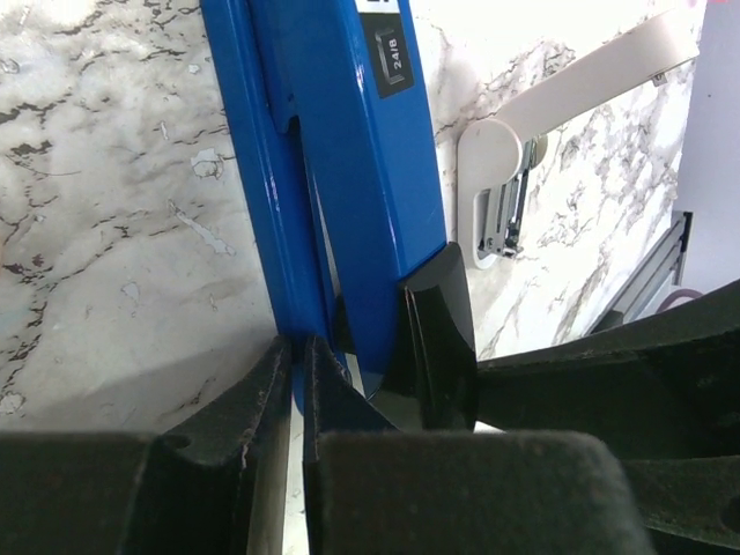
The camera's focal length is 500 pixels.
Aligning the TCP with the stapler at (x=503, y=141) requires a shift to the right.
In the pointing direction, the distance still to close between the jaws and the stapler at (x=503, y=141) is 7.5 cm.
